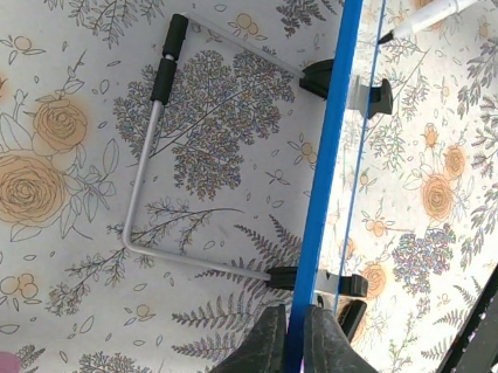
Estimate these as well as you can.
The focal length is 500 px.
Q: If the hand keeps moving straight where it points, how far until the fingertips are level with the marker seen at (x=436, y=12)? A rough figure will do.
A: 136 mm.
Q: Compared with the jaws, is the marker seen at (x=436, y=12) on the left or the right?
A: Right.
